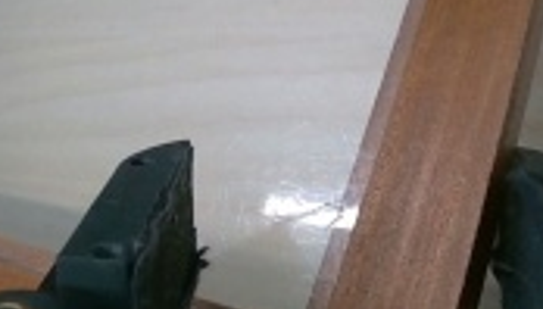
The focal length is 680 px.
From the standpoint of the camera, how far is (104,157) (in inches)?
7.74

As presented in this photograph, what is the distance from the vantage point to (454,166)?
0.09 m

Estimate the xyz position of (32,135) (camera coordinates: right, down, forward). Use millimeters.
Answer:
(-75, -6, 216)

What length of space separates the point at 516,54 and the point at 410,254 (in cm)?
3.0

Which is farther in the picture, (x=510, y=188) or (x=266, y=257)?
(x=266, y=257)

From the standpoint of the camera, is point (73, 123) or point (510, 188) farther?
point (73, 123)

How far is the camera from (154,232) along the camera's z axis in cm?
7.9

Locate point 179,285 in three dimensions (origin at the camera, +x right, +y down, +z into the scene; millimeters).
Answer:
(-12, 17, 88)

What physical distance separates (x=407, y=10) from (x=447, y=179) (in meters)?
0.09

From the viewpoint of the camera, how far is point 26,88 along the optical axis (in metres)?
0.23

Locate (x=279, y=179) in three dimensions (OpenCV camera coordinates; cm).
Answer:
(0.2, 0.6, 16.3)

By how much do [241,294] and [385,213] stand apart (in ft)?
0.25

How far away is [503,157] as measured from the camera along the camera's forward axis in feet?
0.28

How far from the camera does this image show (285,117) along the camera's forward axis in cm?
17.0

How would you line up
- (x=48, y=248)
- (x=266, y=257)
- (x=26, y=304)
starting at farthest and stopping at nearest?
1. (x=48, y=248)
2. (x=266, y=257)
3. (x=26, y=304)

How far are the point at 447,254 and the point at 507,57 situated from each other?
0.03m

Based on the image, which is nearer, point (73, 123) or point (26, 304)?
point (26, 304)

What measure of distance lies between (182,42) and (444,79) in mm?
119

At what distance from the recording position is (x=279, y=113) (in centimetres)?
17.1

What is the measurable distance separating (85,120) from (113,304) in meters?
0.14

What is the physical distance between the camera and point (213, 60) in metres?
0.19

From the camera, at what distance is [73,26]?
226mm

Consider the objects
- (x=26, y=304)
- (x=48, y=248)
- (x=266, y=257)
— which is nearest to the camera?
(x=26, y=304)
